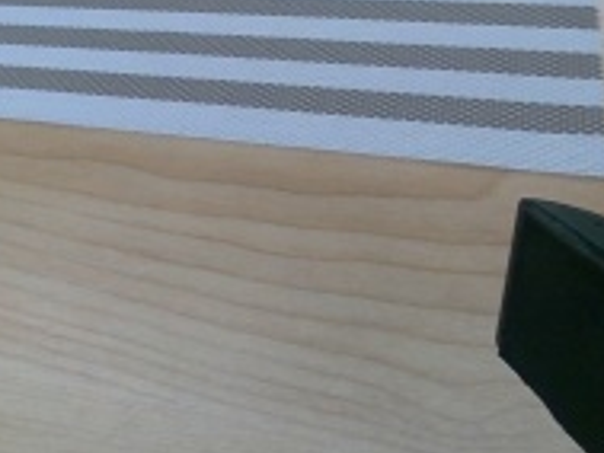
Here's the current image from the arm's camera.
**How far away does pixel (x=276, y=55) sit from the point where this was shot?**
approximately 0.234 metres

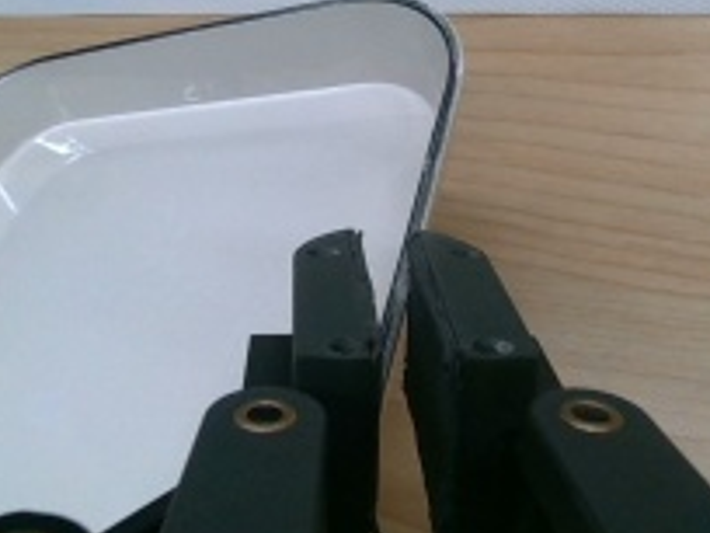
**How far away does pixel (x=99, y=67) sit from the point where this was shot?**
approximately 0.196 metres

